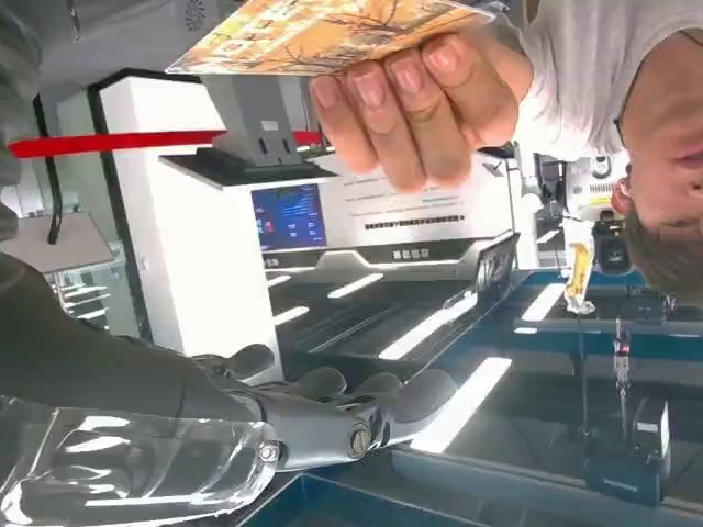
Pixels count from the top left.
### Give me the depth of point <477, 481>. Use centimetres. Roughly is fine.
234 cm

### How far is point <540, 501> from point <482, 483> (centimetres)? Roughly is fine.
27 cm

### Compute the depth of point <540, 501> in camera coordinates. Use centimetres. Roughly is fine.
216 cm

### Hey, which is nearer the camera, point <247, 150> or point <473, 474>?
point <247, 150>

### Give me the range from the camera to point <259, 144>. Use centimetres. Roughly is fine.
141 cm

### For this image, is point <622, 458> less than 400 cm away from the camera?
yes

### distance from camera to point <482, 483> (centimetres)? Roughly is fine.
232 cm

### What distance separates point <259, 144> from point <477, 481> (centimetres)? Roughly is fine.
193 cm

